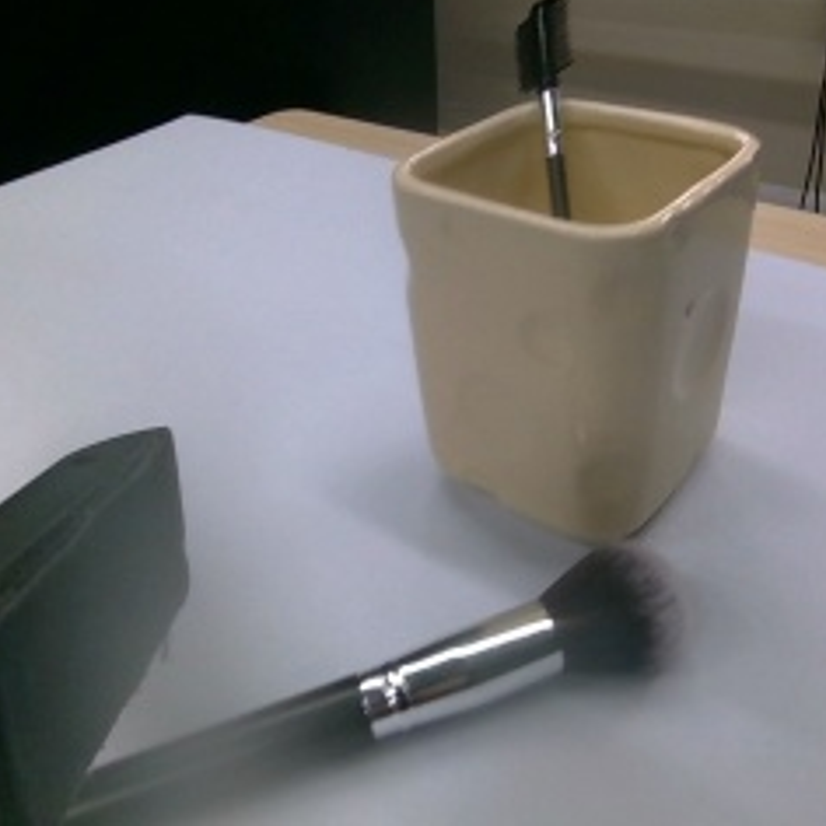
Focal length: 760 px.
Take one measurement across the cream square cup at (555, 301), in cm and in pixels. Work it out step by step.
Physical span ≈ 13.0 cm
Endpoints: (522, 511), (588, 103)
Span in pixels = √((588 − 522)² + (511 − 103)²) = 413 px
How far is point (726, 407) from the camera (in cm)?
28.7
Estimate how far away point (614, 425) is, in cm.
20.2
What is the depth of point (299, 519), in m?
0.256
